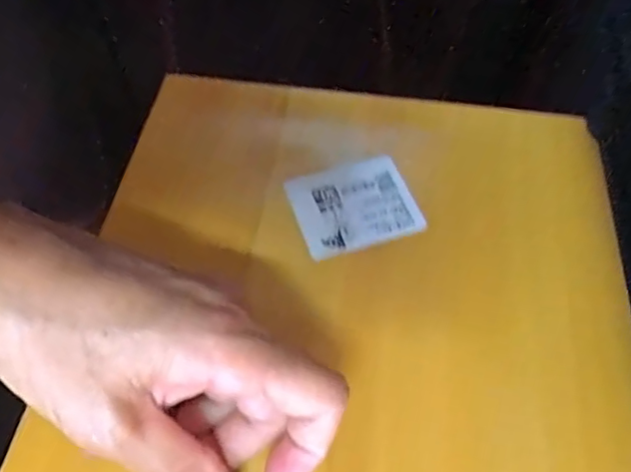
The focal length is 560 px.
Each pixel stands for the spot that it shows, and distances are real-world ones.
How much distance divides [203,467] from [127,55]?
410 mm

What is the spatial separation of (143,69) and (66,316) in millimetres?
393

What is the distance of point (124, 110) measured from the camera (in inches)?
20.86

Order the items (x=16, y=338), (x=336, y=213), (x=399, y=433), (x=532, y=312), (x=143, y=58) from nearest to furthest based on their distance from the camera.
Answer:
(x=16, y=338)
(x=336, y=213)
(x=532, y=312)
(x=143, y=58)
(x=399, y=433)

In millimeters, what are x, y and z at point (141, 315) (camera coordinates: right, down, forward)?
(-51, 23, 162)

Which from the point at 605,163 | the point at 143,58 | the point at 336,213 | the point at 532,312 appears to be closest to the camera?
the point at 336,213

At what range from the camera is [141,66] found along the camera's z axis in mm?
498

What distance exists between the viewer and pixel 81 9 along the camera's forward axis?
46.5 cm

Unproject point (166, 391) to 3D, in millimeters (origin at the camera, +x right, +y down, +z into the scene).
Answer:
(-47, 49, 173)

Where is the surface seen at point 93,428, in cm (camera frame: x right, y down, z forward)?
(-6.5, 5.6, 16.1)

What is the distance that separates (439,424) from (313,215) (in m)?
0.34

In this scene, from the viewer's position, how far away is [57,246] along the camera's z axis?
16.7 centimetres

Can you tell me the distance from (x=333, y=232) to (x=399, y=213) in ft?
0.12

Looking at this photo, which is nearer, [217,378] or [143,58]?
[217,378]

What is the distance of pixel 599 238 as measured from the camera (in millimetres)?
371

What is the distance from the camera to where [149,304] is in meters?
0.16

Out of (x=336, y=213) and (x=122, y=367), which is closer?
(x=122, y=367)

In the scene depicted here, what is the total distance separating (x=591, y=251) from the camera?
1.246ft

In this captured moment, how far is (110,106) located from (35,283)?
412mm

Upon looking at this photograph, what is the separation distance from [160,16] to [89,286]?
361 millimetres

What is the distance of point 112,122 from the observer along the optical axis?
1.765 feet

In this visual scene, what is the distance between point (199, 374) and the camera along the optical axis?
0.547 ft
